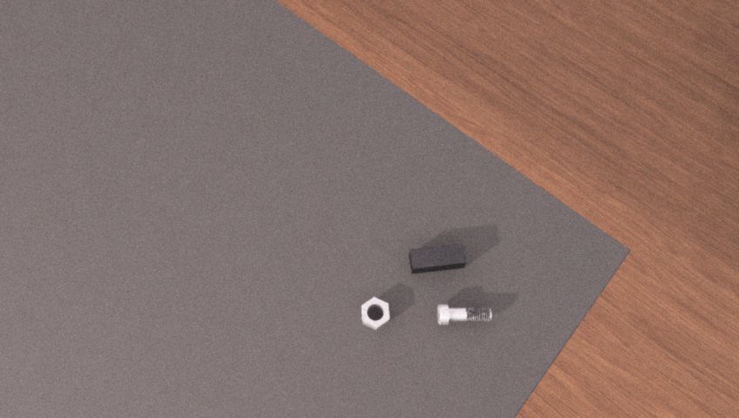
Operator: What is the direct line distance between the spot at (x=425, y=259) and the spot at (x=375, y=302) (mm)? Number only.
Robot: 80
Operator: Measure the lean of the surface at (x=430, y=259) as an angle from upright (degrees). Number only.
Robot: 90
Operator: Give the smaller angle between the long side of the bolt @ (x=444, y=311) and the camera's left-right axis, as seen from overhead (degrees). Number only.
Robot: 0
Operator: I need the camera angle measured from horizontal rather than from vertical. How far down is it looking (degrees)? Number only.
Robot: 67
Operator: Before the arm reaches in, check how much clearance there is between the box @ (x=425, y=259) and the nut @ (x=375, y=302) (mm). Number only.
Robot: 51
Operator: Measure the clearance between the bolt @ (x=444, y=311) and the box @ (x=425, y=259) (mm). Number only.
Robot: 44
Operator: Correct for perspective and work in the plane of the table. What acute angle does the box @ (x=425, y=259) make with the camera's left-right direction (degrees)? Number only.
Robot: 7
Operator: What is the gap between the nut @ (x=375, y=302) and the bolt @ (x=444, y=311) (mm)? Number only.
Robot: 59
